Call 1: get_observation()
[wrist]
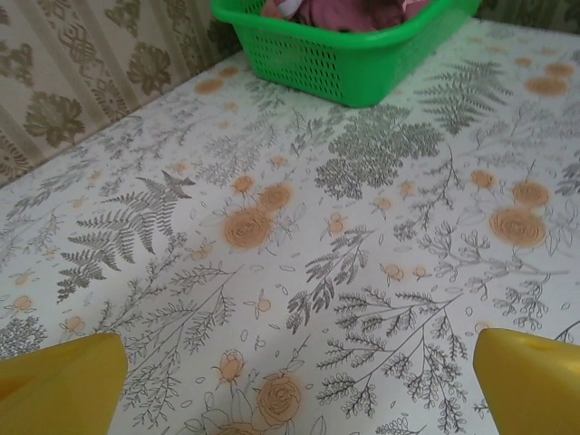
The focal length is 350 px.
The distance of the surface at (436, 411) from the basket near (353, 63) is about 0.299 m.
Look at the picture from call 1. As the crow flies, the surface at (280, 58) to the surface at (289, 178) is 0.159 m.
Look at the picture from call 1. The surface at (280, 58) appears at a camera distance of 0.405 m.
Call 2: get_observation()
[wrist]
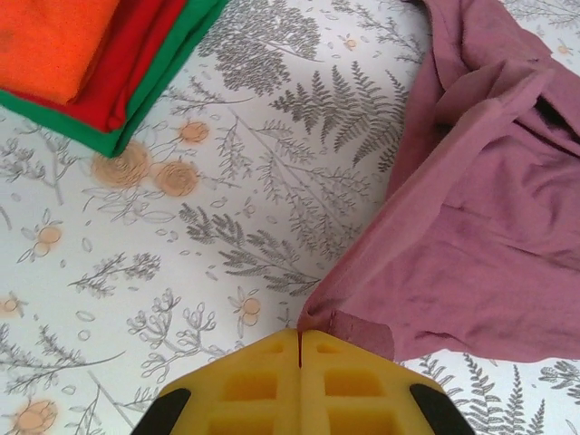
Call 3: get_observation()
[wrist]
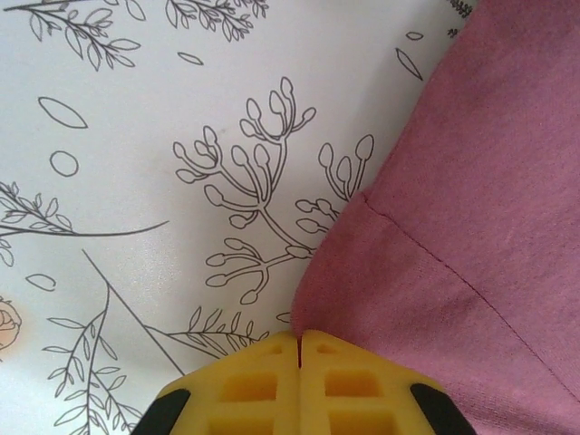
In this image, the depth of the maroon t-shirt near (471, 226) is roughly 0.088 m.
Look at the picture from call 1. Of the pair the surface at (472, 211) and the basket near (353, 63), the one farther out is the basket near (353, 63).
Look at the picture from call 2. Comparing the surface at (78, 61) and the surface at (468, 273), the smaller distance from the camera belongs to the surface at (78, 61).
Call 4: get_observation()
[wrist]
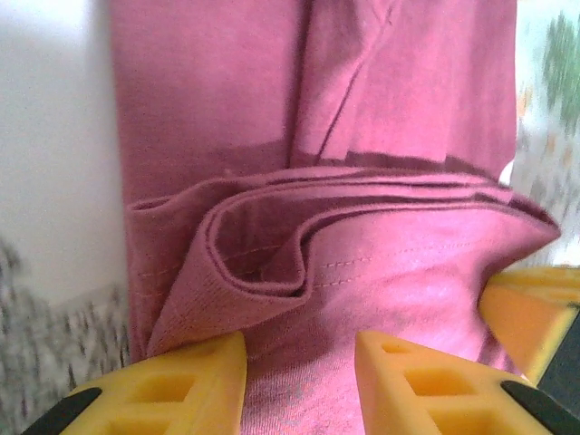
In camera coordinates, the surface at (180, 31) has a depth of 0.081 m.
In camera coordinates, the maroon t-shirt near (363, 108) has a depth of 0.110 m.
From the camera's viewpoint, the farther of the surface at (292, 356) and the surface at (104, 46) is the surface at (292, 356).
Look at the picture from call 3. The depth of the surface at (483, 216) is 0.087 m.
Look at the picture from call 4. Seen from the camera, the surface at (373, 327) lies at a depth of 0.117 m.
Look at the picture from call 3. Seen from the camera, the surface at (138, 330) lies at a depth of 0.091 m.
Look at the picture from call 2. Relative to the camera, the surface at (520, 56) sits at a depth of 0.303 m.
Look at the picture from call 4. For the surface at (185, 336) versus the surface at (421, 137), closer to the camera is the surface at (185, 336).
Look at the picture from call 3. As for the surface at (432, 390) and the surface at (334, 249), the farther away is the surface at (334, 249).
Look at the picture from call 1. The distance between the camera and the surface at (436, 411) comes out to 0.202 m.
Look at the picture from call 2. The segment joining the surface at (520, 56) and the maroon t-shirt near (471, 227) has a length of 0.165 m.
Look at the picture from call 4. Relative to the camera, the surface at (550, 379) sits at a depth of 0.130 m.
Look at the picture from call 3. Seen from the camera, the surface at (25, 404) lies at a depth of 0.093 m.
